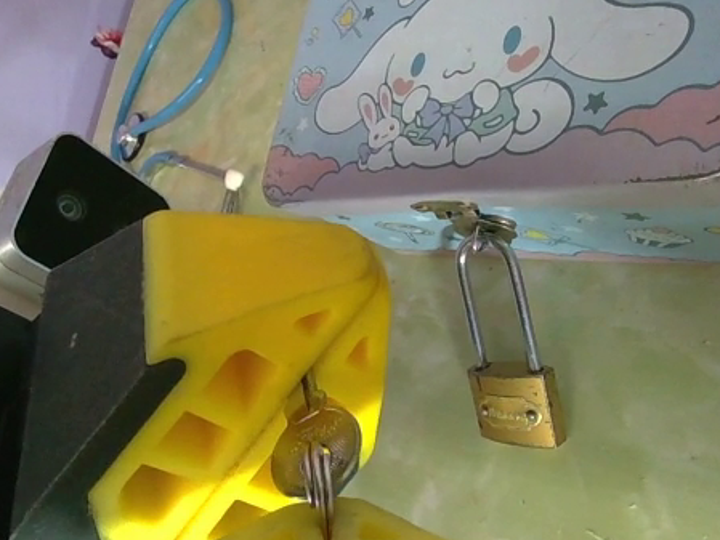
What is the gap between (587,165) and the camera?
152 millimetres

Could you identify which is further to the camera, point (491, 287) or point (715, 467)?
point (491, 287)

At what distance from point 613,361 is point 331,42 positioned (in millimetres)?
155

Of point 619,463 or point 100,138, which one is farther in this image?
point 100,138

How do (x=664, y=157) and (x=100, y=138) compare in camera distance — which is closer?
(x=664, y=157)

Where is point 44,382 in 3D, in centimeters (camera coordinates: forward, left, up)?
(10.4, 5.5, -1.9)

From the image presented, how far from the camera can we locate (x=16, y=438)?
0.11 metres

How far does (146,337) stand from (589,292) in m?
0.17

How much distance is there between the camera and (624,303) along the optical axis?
0.699 feet

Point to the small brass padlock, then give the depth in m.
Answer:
[515, 402], 0.209 m

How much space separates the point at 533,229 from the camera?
0.20 metres

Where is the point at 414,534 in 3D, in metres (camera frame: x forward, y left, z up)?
(0.079, -0.007, -0.034)

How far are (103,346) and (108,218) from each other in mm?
84

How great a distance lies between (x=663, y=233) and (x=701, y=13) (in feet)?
0.19

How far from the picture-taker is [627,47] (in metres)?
0.15

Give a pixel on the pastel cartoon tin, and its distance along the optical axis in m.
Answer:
[552, 56], 0.168 m

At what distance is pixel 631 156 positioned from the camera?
14.5 cm

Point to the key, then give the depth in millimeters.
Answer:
[315, 447], 94 millimeters

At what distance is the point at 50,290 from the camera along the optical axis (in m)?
0.12

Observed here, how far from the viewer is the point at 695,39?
0.14m
